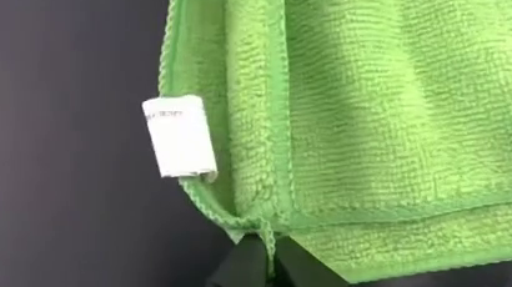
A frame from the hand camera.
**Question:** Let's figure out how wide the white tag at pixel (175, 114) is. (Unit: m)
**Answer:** 0.016 meters

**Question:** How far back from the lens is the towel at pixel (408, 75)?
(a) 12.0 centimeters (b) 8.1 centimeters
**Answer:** a

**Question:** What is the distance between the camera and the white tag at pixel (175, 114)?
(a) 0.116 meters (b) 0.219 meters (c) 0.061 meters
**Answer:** a

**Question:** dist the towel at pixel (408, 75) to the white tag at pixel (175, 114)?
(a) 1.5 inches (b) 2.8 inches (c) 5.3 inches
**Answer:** b

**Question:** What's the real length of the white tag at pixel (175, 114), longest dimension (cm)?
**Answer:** 2.3 centimeters

